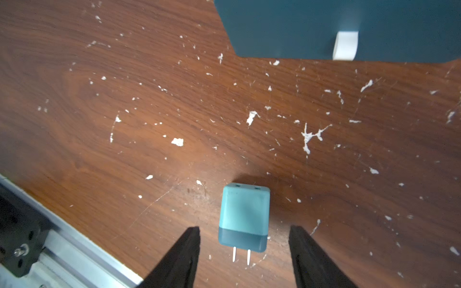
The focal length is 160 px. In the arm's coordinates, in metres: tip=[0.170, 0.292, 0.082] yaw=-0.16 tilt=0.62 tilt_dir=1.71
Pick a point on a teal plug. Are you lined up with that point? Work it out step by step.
Teal plug: pixel (244, 219)
Spot straight below the gripper: (250, 219)
Offset right in the image ≈ -0.005 m
Offset up in the image ≈ 0.000 m
Image right, in the arm's axes = (cos(yaw), sin(yaw)) = (cos(-0.16), sin(-0.16)) = (0.987, -0.159)
Image up, in the arm's axes = (-sin(yaw), cos(yaw)) = (0.159, 0.987)
Move = offset right * image right + offset up * image up = -0.005 * (0.987, -0.159) + 0.000 * (0.159, 0.987) = (-0.005, 0.001) m
Target = tip + move = (0.170, 0.292) + (-0.005, 0.001) = (0.165, 0.293) m
Distance to move = sqrt((-0.005)^2 + 0.001^2) = 0.005 m
Lined up (within 0.02 m)? 0.005 < 0.02, so yes
